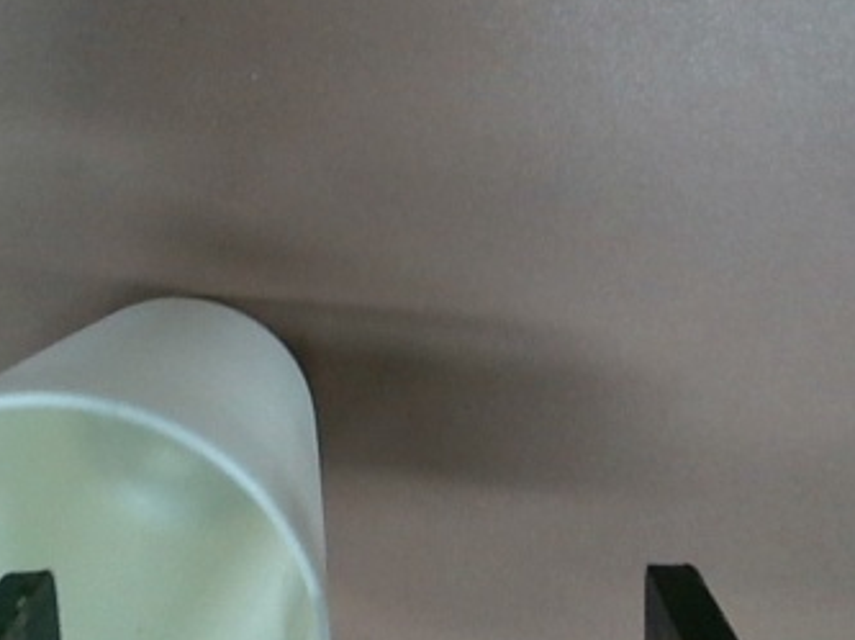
TCP line-up move for the cup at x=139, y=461:
4.9 centimeters to the left, then 0.1 centimeters up
the cup z-depth:
21.8 centimeters
